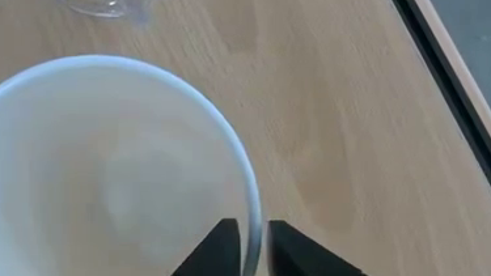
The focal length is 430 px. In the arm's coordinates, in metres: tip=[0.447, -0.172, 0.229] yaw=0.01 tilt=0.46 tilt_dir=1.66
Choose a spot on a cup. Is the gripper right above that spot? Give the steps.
Cup: pixel (90, 174)
Where the gripper would land: (253, 226)
Gap right in the picture: about -0.057 m
Gap up in the picture: about 0.020 m
Picture right, in the arm's axes = (cos(yaw), sin(yaw)) = (cos(0.01), sin(0.01)) = (1.000, 0.010)
Picture up, in the arm's axes = (-sin(yaw), cos(yaw)) = (-0.010, 1.000)
Move = gap right * picture right + gap up * picture up = -0.057 * (1.000, 0.010) + 0.020 * (-0.010, 1.000) = (-0.057, 0.019) m
Target = tip + move = (0.447, -0.172) + (-0.057, 0.019) = (0.390, -0.153) m
Length of the move = sqrt((-0.057)^2 + 0.019^2) = 0.060 m
Lined up (within 0.02 m)? 0.060 >= 0.02, so no
